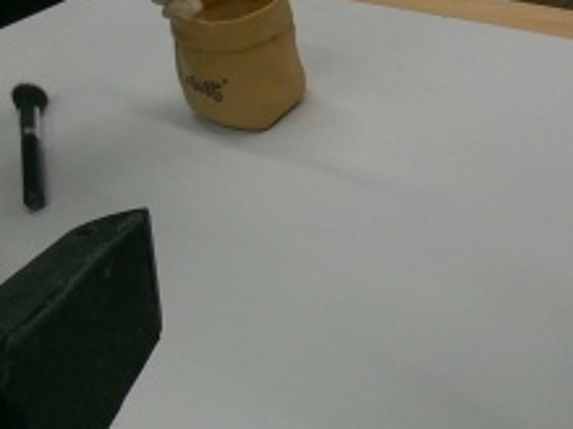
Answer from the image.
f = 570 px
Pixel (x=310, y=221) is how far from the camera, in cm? 30.2
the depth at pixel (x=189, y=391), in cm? 24.0
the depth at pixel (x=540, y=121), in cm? 32.8
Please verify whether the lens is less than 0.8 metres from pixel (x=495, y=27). yes
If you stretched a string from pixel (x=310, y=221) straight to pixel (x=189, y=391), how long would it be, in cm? 10.6
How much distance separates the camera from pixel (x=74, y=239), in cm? 8.6
